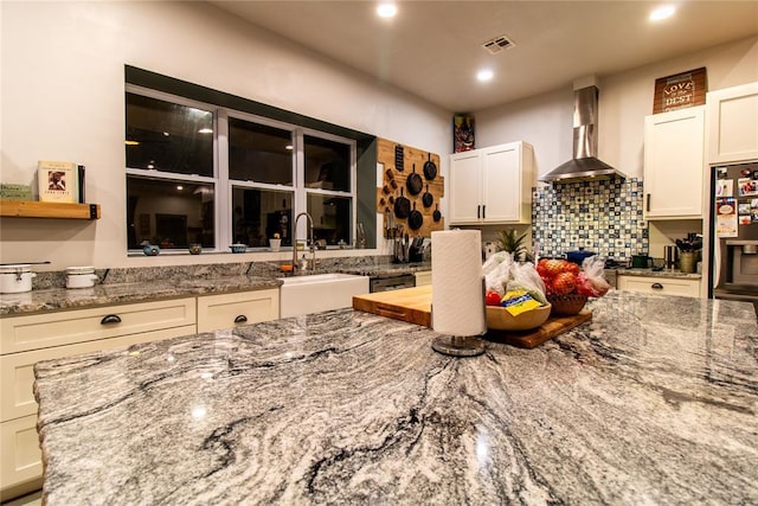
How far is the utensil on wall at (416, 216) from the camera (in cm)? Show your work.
Edge pixels: (415, 206), (415, 230)
Actual span ≈ 28.9 cm
Span in the image = 230 - 206 = 24 px
Focal length ≈ 360 px
Depth = focal length * actual span / span in the image = 360 * 28.9 / 24 = 433.5 cm
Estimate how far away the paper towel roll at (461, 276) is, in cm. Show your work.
Edge pixels: (454, 229), (460, 336)
Actual span ≈ 24.5 cm
Span in the image = sqrt((460 - 454)^2 + (336 - 229)^2) = 107 px
Depth = focal length * actual span / span in the image = 360 * 24.5 / 107 = 82.4 cm
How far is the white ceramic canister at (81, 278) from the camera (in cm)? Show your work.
Edge pixels: (66, 277), (98, 277)
Actual span ≈ 17.5 cm
Span in the image = 98 - 66 = 32 px
Depth = focal length * actual span / span in the image = 360 * 17.5 / 32 = 196.9 cm
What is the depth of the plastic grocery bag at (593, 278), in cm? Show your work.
Edge pixels: (595, 255), (595, 297)
Actual span ≈ 13.5 cm
Span in the image = 297 - 255 = 42 px
Depth = focal length * actual span / span in the image = 360 * 13.5 / 42 = 115.7 cm
